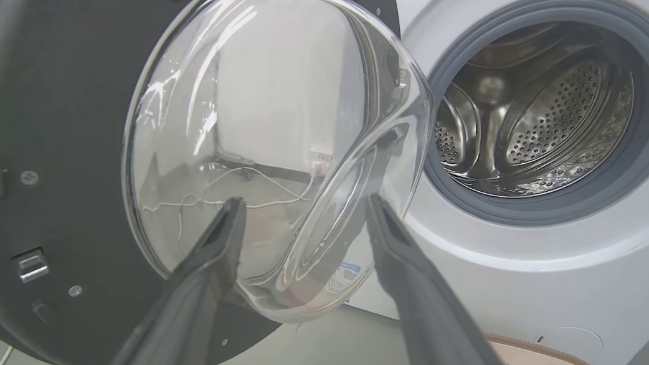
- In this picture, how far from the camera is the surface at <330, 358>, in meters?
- It's about 0.623 m away.
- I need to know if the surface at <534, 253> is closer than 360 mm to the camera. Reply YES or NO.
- NO
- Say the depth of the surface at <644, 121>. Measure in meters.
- About 0.424 m from the camera.
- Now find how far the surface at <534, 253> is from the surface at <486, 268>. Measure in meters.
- About 0.082 m.
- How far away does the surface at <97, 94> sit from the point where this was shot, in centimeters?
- Looks like 15.6 cm.
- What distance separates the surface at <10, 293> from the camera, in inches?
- Depth: 5.7 in.
